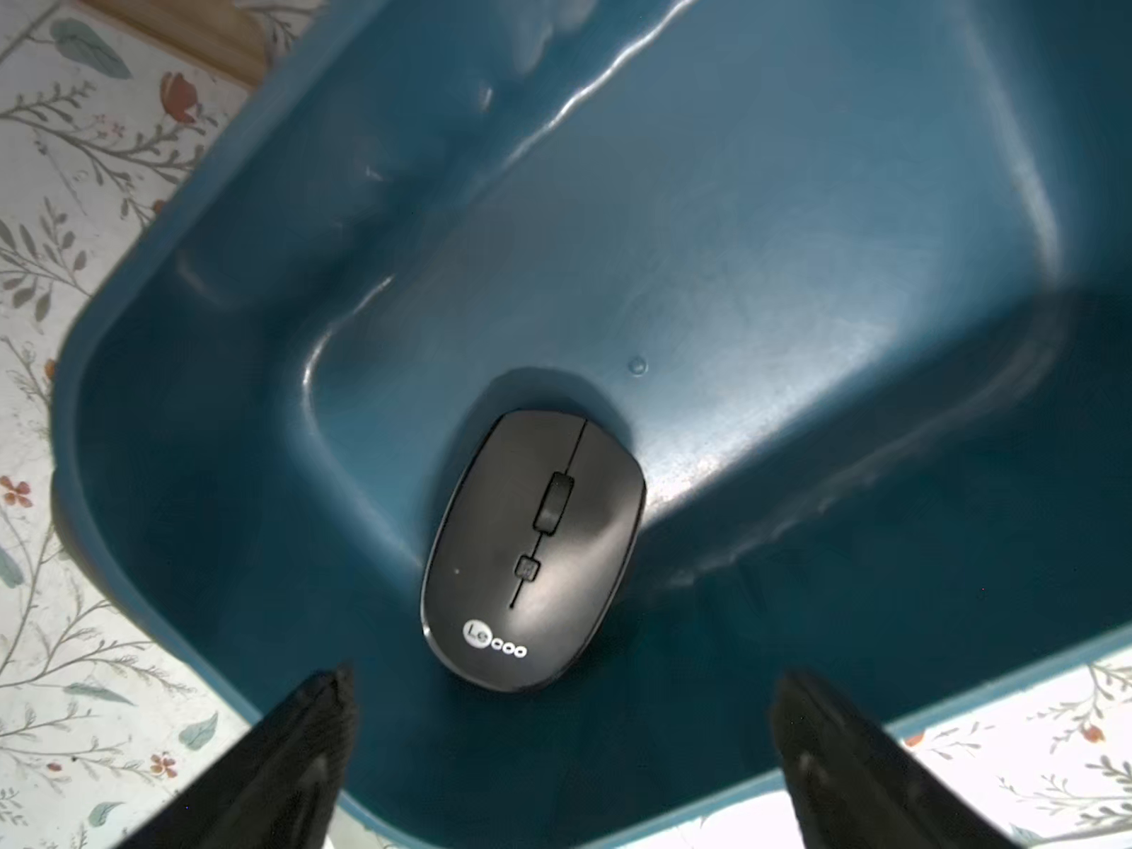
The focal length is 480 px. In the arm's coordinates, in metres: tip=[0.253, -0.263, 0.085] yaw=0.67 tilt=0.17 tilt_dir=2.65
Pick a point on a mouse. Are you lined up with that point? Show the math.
Mouse: pixel (532, 551)
Spot straight below the gripper: (566, 562)
Offset right in the image ≈ -0.010 m
Offset up in the image ≈ 0.003 m
Image right, in the arm's axes = (cos(yaw), sin(yaw)) = (cos(0.67), sin(0.67)) = (0.784, 0.621)
Image up, in the arm's axes = (-sin(yaw), cos(yaw)) = (-0.621, 0.784)
Move = offset right · image right + offset up · image up = -0.010 · (0.784, 0.621) + 0.003 · (-0.621, 0.784) = (-0.010, -0.004) m
New position = tip + move = (0.253, -0.263) + (-0.010, -0.004) = (0.243, -0.267) m
Length of the move = √((-0.010)² + (-0.004)²) = 0.011 m
Lined up (within 0.02 m)? 0.011 < 0.02, so yes
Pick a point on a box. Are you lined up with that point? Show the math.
Box: pixel (834, 221)
Spot straight below the gripper: (566, 562)
Offset right in the image ≈ 0.070 m
Offset up in the image ≈ 0.086 m
Image right, in the arm's axes = (cos(yaw), sin(yaw)) = (cos(0.67), sin(0.67)) = (0.784, 0.621)
Image up, in the arm's axes = (-sin(yaw), cos(yaw)) = (-0.621, 0.784)
Move = offset right · image right + offset up · image up = 0.070 · (0.784, 0.621) + 0.086 · (-0.621, 0.784) = (0.001, 0.111) m
New position = tip + move = (0.253, -0.263) + (0.001, 0.111) = (0.254, -0.152) m
Length of the move = √(0.001² + 0.111²) = 0.111 m
Lined up (within 0.02 m)? 0.111 ≥ 0.02, so no
